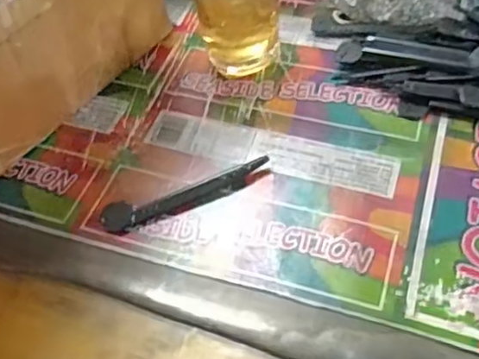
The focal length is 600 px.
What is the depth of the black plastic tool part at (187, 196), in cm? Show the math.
Edge pixels: (100, 214), (268, 162)
Physical span ≈ 9.9 cm
Span in pixels = √((268 - 100)² + (214 - 162)²) = 176 px
Distance from the camera = focal length · physical span / span in pixels = 600 · 9.9 / 176 = 33.8 cm
